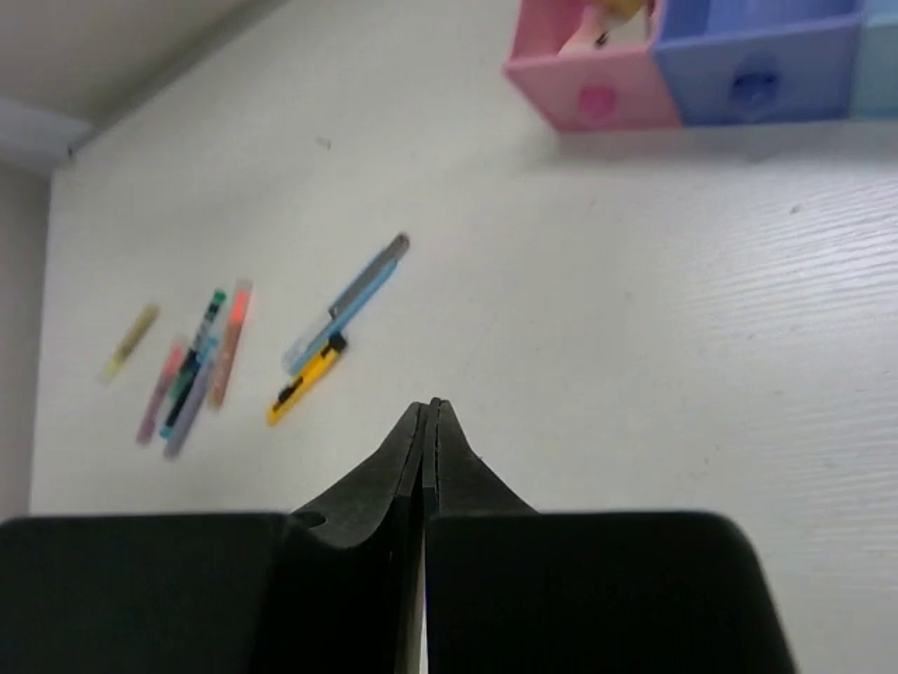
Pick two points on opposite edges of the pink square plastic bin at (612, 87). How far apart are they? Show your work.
True size ≈ 7.1 cm
Edge pixels: (505, 65), (655, 65)
Size in pixels = 655 - 505 = 150 px
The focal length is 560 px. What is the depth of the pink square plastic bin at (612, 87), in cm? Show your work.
Depth = focal length × true size / size in pixels = 560 × 7.1 / 150 = 26.5 cm
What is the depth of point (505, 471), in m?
0.327
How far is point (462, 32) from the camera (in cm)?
38.9
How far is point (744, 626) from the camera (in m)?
0.029
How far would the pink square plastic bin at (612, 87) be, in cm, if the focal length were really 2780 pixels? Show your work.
Depth = focal length × true size / size in pixels = 2780 × 7.1 / 150 = 131.6 cm
